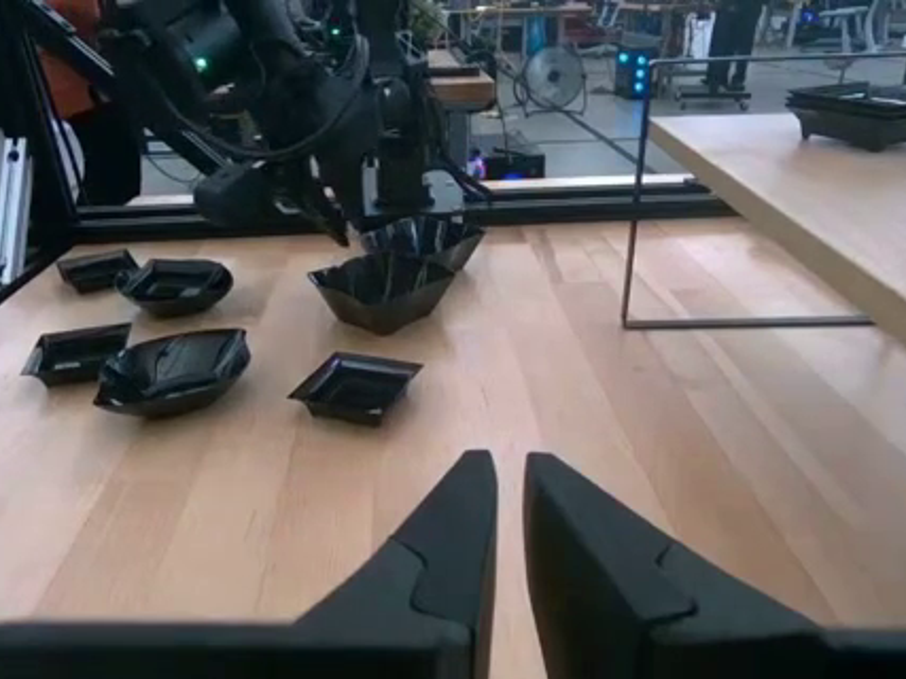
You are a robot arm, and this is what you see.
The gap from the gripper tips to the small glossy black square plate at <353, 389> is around thirty-two centimetres.
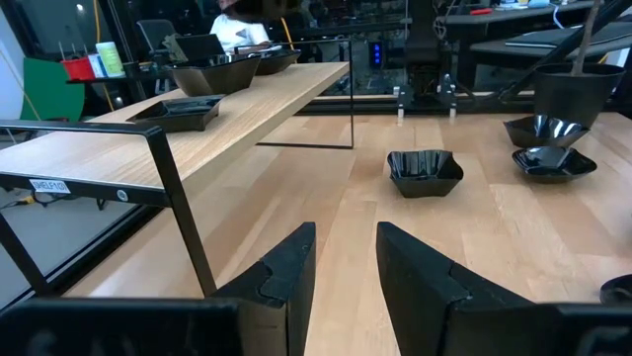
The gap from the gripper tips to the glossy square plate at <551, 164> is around forty-one centimetres.
